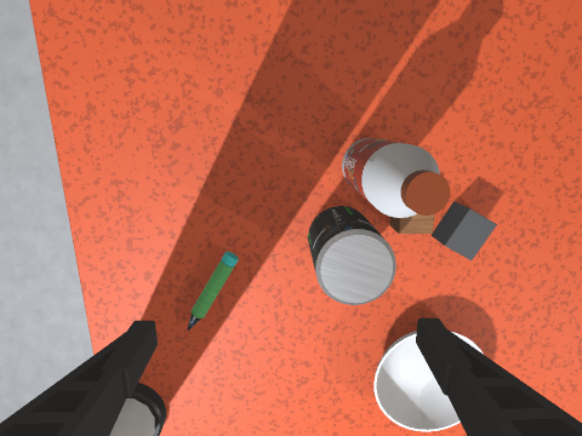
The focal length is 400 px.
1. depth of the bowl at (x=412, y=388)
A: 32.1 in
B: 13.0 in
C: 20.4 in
C
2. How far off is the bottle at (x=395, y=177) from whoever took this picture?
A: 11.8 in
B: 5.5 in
A
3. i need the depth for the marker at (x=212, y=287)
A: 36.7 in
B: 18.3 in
B
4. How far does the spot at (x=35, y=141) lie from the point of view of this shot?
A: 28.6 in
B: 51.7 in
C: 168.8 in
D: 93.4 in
B
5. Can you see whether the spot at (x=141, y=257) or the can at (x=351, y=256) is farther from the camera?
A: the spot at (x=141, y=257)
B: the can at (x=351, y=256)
A
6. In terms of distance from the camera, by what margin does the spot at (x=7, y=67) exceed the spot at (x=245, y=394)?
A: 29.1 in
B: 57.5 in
A
